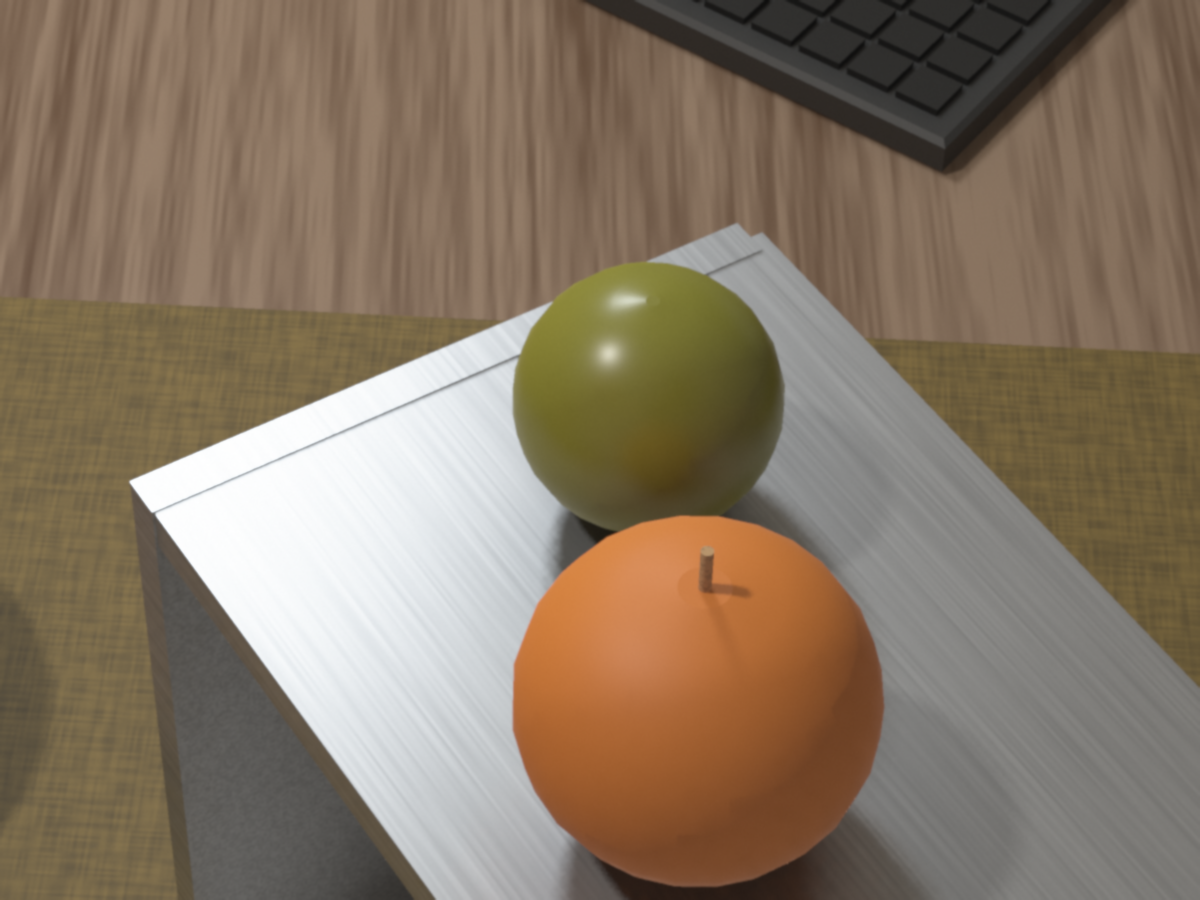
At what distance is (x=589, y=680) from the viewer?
62.5 centimetres

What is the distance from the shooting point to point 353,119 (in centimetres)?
113.0

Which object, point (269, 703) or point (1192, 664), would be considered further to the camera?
point (1192, 664)

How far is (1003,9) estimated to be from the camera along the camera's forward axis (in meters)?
1.15

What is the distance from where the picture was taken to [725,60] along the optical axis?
3.762 ft

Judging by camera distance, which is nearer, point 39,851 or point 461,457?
point 461,457

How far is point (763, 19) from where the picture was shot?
1.14m

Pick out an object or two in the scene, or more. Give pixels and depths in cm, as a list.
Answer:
- ball (648, 396): 68.5 cm

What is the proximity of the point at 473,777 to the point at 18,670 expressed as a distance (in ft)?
1.04

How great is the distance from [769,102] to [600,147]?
0.06 m

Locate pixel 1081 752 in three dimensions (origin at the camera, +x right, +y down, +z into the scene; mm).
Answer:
(97, 61, 688)

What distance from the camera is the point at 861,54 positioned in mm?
1132

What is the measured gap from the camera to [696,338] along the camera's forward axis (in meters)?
0.69

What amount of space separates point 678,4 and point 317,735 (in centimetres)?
51.6

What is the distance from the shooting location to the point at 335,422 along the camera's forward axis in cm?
74.5

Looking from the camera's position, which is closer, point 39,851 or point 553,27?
point 39,851

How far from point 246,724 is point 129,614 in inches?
7.67

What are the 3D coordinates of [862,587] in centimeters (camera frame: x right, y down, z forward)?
(5.5, 2.9, 71.7)
